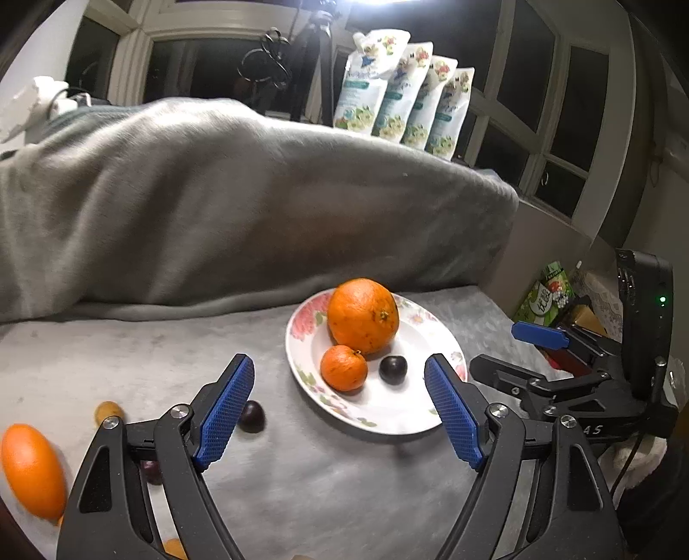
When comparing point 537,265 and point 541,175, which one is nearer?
point 537,265

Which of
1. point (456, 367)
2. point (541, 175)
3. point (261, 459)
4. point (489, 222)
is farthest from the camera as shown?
point (541, 175)

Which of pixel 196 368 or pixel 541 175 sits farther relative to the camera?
pixel 541 175

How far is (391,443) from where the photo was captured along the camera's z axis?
0.189 meters

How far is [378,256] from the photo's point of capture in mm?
327

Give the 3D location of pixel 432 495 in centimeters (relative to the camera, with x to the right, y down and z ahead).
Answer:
(7.2, 16.3, 15.0)

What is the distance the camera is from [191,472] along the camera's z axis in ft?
0.153

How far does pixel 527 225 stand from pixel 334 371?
496mm

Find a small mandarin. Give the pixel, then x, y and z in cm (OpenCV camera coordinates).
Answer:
(344,368), at (0.4, 6.5, 20.6)

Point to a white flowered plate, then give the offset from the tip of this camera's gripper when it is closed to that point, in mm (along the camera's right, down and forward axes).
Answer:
(399, 414), offset (52, 73, 73)

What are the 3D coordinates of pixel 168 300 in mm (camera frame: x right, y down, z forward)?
(-187, 14, 246)

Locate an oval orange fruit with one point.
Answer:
[32,469]

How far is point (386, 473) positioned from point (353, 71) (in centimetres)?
55.2

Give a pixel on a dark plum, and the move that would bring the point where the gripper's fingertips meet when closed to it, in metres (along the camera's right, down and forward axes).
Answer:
[392, 368], offset (0.049, 0.040, 0.104)

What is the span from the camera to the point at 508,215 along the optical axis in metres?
0.371

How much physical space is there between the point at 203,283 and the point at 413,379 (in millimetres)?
235

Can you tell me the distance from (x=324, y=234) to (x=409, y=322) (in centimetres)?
13.7

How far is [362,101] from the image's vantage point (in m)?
0.357

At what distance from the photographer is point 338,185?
0.805ft

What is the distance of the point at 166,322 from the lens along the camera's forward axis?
0.234m

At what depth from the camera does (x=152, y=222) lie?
7.55 inches
